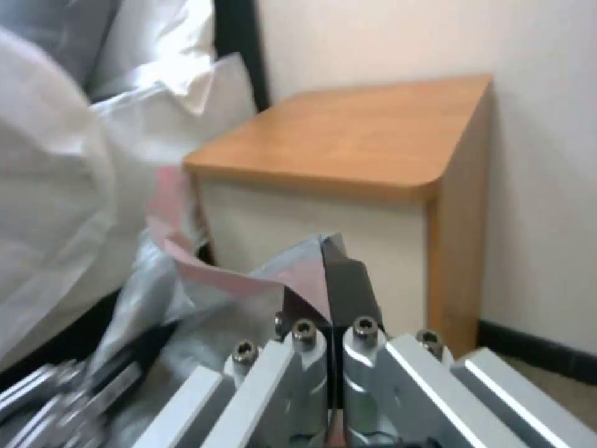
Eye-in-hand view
dist the spot at (61,173) to the table at (348,132) (metres): 0.35
lens-to-table at (348,132) distance (metres): 0.41
the spot at (106,233) distance to camera (metres): 0.40
dist the spot at (301,36) to the spot at (106,233) (metres): 0.48
3D distance between the spot at (391,71) and the spot at (469,260) (metres): 0.30
which farther the spot at (469,260) vs the spot at (197,142): spot at (197,142)
